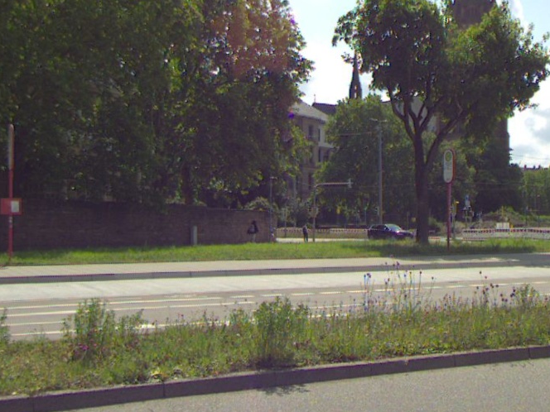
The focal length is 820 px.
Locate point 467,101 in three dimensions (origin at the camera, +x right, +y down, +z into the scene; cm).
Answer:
(800, -420, 3387)

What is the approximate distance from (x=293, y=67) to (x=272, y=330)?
1576 inches

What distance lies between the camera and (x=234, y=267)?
21.6 m

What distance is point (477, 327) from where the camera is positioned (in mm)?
8568

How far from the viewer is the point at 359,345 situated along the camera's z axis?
7670mm

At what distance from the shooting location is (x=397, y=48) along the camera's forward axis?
111 feet

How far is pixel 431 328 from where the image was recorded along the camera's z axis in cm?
847

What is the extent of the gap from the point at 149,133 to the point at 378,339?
38.1 metres

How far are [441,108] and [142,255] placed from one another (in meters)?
15.9

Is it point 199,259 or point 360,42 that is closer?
point 199,259

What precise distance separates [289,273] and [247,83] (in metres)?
27.0

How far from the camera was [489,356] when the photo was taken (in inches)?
314

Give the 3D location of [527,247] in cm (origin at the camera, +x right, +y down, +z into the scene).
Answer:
(900, 143, 2892)

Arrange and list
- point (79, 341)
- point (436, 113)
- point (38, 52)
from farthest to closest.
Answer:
point (436, 113) > point (38, 52) > point (79, 341)

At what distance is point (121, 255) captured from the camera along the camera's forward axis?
23071 mm

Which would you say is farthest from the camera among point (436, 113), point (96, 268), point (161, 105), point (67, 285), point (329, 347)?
point (161, 105)

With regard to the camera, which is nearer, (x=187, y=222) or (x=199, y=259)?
(x=199, y=259)

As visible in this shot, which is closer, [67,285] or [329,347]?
[329,347]

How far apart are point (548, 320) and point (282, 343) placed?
11.5 ft

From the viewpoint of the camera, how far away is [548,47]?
33132 millimetres

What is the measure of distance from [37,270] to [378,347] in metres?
13.1

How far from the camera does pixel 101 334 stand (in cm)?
722

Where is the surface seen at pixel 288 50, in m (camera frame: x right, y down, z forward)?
(0.78, -8.47, 46.06)
